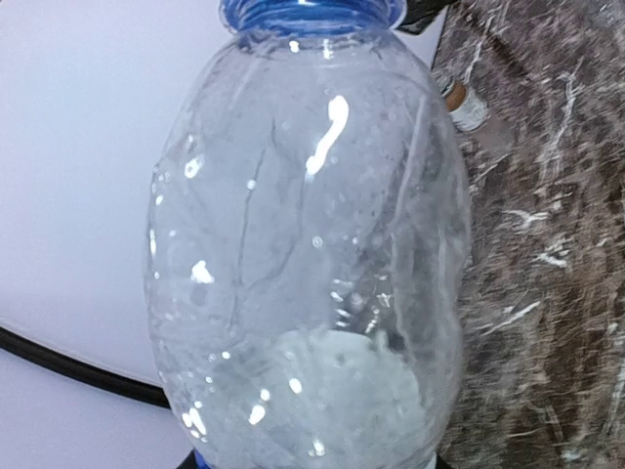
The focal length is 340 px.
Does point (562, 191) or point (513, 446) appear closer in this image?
point (513, 446)

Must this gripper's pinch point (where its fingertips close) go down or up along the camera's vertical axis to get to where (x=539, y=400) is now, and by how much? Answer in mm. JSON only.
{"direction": "down", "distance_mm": 124}

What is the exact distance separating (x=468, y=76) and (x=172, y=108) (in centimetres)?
57.4

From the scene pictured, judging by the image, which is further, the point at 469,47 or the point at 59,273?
the point at 469,47

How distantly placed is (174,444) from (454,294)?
0.499 metres

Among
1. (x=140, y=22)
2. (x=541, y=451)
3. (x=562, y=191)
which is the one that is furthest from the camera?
(x=140, y=22)

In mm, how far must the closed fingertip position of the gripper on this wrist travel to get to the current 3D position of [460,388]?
368

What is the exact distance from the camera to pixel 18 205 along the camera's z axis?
437 millimetres

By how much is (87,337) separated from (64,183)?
28.2cm

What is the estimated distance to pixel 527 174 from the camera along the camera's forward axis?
392mm

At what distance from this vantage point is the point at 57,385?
43.3 cm

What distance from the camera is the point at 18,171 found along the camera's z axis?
16.91 inches

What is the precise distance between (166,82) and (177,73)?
0.025m

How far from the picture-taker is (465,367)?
377mm

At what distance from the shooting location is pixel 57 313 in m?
0.485

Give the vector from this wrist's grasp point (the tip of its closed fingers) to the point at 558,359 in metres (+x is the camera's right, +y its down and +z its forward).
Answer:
(0.271, 0.079, 0.180)

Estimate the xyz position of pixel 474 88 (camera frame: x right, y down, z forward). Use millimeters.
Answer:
(326, -283, 546)

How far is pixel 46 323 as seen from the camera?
1.566ft

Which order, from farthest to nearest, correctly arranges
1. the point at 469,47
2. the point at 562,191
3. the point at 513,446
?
the point at 469,47 > the point at 562,191 > the point at 513,446

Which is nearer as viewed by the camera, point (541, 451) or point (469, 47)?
point (541, 451)

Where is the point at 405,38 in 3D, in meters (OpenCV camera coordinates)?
(0.248, -0.483, 0.700)

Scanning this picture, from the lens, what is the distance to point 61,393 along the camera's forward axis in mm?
419

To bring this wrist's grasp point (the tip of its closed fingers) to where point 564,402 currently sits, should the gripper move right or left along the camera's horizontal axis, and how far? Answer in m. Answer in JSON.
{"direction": "right", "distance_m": 0.267}

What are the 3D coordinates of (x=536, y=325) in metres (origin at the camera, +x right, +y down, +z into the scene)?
(0.267, 0.104, 0.313)

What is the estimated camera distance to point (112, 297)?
526 millimetres

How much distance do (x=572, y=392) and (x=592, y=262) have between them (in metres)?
0.142

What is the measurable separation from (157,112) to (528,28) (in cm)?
70.4
